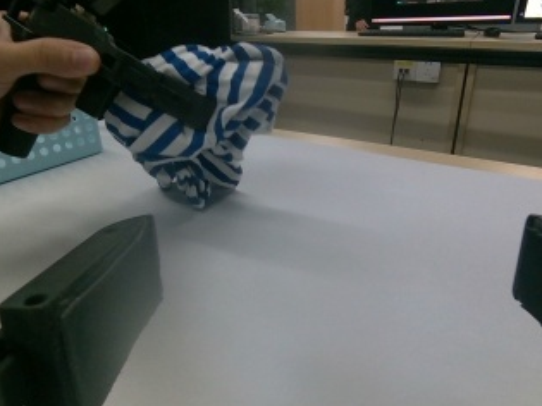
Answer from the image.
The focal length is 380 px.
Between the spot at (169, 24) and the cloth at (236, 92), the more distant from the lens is the spot at (169, 24).
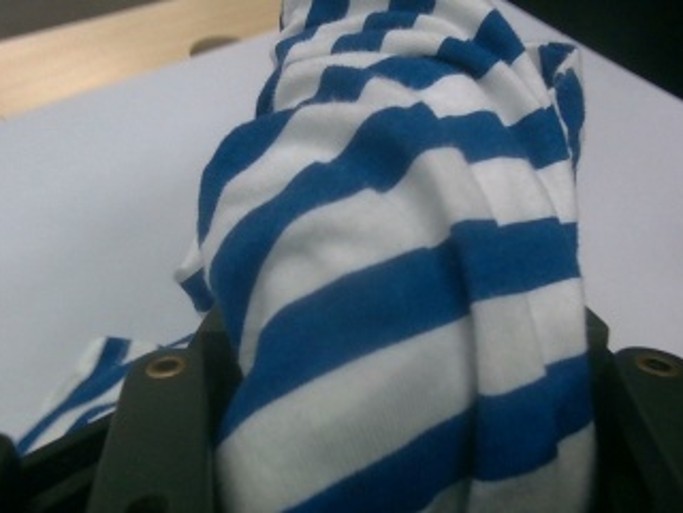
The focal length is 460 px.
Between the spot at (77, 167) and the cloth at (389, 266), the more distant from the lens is the spot at (77, 167).
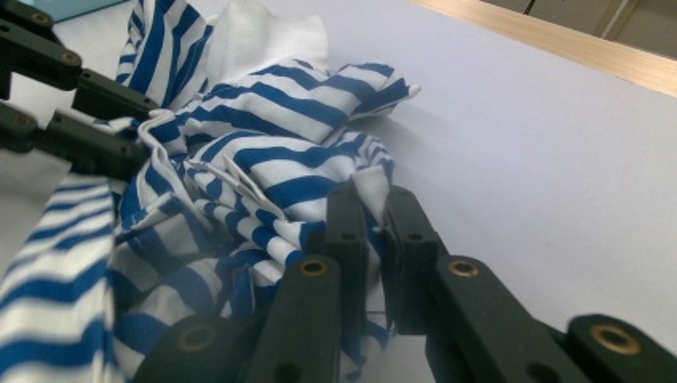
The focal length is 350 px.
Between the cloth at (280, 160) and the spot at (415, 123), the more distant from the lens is the spot at (415, 123).
